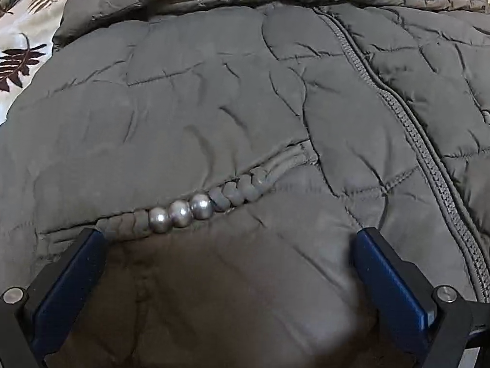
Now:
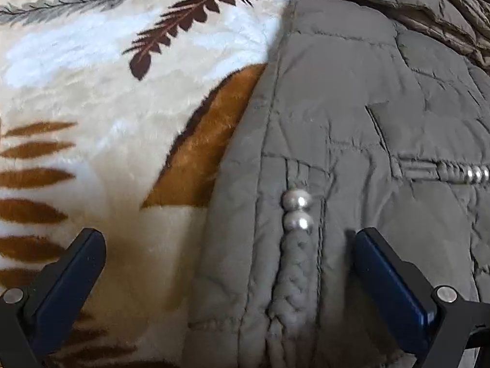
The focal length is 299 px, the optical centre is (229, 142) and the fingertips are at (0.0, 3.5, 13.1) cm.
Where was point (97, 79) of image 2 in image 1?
out of view
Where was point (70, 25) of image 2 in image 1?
out of view
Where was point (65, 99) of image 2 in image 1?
out of view
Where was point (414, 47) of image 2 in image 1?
[147, 48]
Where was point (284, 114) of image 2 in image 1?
out of view
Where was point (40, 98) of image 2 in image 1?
out of view
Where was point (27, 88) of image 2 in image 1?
out of view
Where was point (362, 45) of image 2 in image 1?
[60, 95]
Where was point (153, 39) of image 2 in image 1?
out of view
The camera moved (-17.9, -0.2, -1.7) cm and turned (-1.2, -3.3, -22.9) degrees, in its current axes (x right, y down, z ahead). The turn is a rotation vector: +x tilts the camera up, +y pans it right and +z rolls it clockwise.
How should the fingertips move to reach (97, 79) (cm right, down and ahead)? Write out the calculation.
In image 1: out of view, so can't triangulate
Depth by eye ≈ 17.5 cm
Right of the camera ≈ -8.4 cm
Down from the camera ≈ -4.0 cm
From the fingertips = (right, down, depth) − fingertips = (-8.4, -4.0, 17.5) − (0.0, 3.5, 13.1) = (-8.4, -7.5, 4.4) cm
Between the fingers? no
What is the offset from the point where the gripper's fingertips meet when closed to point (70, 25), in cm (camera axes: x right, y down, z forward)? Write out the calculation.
In image 1: out of view, so can't triangulate
Depth by eye ≈ 21.8 cm
Right of the camera ≈ -13.8 cm
Down from the camera ≈ -10.1 cm
From the fingertips = (right, down, depth) − fingertips = (-13.8, -10.1, 21.8) − (0.0, 3.5, 13.1) = (-13.8, -13.6, 8.7) cm
Between the fingers? no
